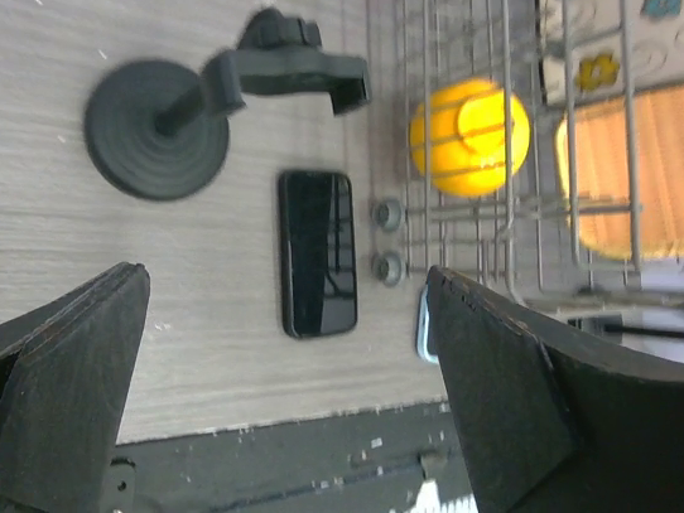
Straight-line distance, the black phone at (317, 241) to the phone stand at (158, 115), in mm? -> 174 mm.
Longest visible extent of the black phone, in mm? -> 147 mm.
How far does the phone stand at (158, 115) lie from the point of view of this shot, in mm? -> 372 mm.
